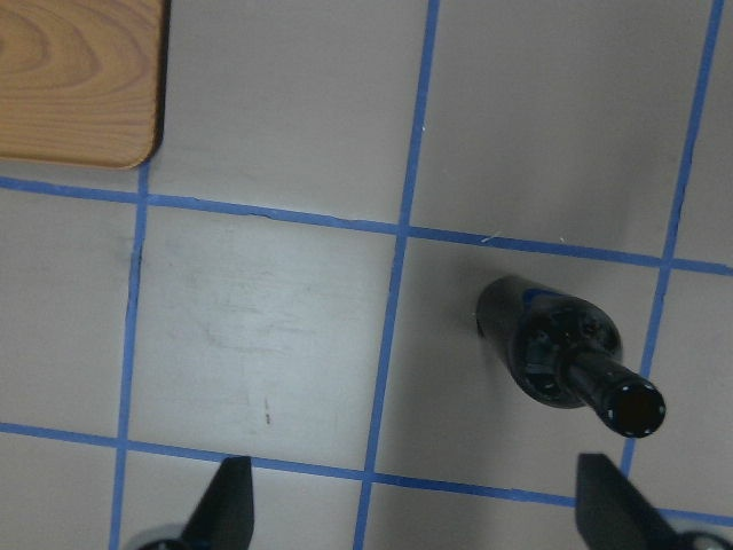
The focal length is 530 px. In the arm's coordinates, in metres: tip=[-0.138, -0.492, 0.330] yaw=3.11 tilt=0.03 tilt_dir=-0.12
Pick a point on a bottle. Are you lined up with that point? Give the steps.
Bottle: pixel (558, 344)
Where the gripper would land: (395, 302)
Error right in the image ≈ 0.096 m
Error up in the image ≈ -0.001 m
Image right, in the arm's axes = (cos(yaw), sin(yaw)) = (cos(3.11), sin(3.11)) = (-1.000, 0.032)
Image up, in the arm's axes = (-sin(yaw), cos(yaw)) = (-0.032, -1.000)
Move = error right * image right + error up * image up = 0.096 * (-1.000, 0.032) + (-0.001) * (-0.032, -1.000) = (-0.096, 0.004) m
New position = tip + move = (-0.138, -0.492) + (-0.096, 0.004) = (-0.234, -0.488) m
Distance to move = sqrt((-0.096)^2 + 0.004^2) = 0.096 m
Lined up (within 0.02 m)? 0.096 >= 0.02, so no
